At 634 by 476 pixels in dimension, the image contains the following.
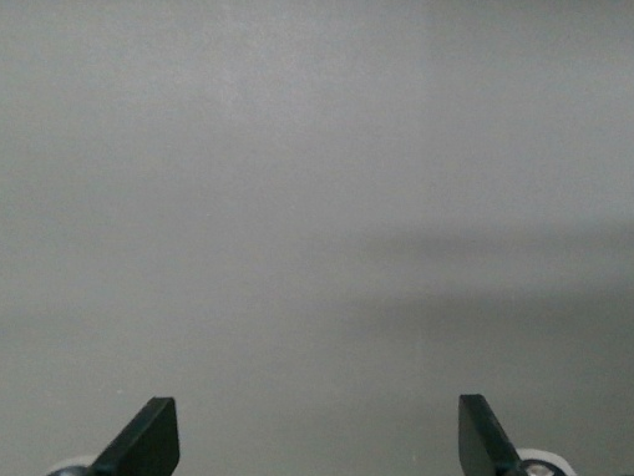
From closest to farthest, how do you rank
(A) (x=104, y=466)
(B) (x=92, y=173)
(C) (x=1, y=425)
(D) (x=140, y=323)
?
(A) (x=104, y=466), (B) (x=92, y=173), (D) (x=140, y=323), (C) (x=1, y=425)

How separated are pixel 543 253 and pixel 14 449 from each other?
2.379ft

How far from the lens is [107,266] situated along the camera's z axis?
59.4 centimetres

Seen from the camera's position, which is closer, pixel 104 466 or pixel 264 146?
pixel 104 466

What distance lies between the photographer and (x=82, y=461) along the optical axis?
65.8 centimetres

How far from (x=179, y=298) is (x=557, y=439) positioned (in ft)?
1.677

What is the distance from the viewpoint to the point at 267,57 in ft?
1.725

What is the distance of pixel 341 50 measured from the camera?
1.698ft

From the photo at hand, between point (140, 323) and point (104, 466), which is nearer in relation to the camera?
point (104, 466)

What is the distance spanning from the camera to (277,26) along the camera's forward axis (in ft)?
1.699

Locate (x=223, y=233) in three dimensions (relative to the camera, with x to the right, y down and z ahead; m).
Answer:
(-0.108, -0.005, 0.573)

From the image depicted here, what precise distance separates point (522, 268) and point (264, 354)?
32.9 cm

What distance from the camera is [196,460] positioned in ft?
2.114

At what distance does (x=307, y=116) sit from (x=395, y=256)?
188mm

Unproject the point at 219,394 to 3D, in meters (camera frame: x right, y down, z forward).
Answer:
(-0.123, 0.199, 0.620)

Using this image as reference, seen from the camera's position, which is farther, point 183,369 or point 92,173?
point 183,369

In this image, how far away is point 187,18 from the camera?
0.524m

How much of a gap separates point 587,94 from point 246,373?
514 millimetres

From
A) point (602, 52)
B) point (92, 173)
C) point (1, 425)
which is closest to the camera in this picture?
point (602, 52)

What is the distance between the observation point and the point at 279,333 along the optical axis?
0.595m

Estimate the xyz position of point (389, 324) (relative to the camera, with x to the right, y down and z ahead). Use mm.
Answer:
(88, 105, 581)

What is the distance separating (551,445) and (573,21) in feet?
1.674

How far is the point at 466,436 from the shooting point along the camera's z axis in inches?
5.50
